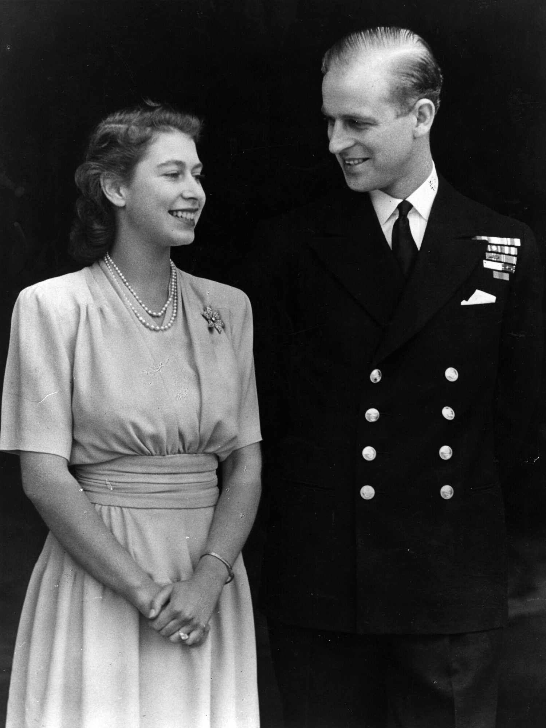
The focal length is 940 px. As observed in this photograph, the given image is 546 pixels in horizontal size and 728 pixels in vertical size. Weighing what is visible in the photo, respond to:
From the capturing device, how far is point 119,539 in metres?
2.45

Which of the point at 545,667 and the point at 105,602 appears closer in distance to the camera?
the point at 105,602

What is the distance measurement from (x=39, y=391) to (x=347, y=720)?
132cm

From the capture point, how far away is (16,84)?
9.45ft

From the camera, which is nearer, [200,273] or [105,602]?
[105,602]

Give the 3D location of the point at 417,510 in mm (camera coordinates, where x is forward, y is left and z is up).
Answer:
(2674, -413, -418)

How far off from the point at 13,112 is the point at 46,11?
1.07 feet

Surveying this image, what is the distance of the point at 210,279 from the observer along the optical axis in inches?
112

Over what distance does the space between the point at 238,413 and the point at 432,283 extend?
661mm

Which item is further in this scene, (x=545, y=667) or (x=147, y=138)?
(x=545, y=667)

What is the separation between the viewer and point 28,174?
114 inches

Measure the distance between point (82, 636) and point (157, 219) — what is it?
43.7 inches

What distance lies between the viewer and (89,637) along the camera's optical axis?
2.42 meters

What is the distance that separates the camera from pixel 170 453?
2467 millimetres

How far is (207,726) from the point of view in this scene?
2.51 meters

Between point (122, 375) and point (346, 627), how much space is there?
37.9 inches

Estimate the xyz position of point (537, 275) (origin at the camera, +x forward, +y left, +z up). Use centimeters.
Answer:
(279, -79, 27)

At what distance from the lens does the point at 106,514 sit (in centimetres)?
244

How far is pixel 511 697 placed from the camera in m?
2.93

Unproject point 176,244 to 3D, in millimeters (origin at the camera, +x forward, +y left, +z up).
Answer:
(2529, 261, 324)

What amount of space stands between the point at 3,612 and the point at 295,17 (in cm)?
203
